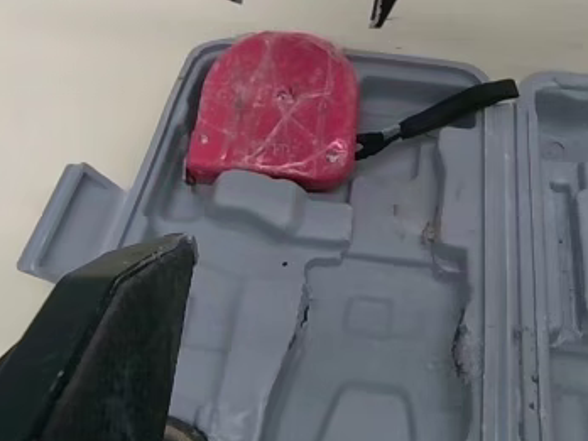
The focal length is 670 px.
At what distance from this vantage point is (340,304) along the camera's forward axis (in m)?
0.215

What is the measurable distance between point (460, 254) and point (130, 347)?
155mm

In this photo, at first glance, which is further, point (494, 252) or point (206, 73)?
point (206, 73)

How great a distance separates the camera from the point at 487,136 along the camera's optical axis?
0.238 meters

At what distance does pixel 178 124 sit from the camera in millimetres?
252

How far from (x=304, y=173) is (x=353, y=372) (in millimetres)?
69

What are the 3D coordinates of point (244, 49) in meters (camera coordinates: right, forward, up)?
(-0.018, 0.252, 0.064)

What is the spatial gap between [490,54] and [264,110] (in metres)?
0.114

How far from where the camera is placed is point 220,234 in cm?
23.1

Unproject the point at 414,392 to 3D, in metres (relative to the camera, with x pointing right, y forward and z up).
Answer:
(0.036, 0.195, -0.051)

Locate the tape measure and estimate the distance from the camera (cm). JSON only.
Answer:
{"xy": [274, 107], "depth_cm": 23.9}

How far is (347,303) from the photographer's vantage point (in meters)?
0.215

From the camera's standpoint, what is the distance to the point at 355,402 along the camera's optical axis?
19.4cm

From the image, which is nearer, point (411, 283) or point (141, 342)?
point (141, 342)

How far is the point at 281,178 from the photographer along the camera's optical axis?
231 mm

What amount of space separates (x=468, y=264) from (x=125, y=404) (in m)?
0.154

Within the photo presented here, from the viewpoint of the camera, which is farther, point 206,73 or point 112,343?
point 206,73

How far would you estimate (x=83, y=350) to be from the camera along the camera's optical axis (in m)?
0.068
